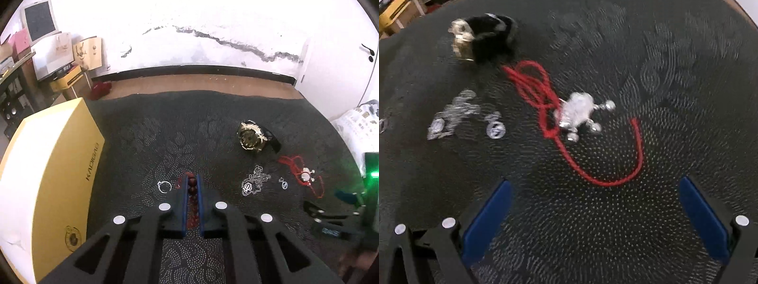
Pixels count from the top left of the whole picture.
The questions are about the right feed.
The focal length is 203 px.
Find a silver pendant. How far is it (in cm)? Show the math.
Position in the image: (579, 114)
Edge pixels: (557, 124), (611, 101)
Size in pixels = √((611 - 557)² + (124 - 101)²) = 59 px
Actual size ≈ 4.4 cm
Distance = focal length × actual size / size in pixels = 203 × 4.4 / 59 = 15.1 cm
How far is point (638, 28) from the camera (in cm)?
19.3
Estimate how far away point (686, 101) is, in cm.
15.4
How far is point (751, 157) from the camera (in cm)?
13.1
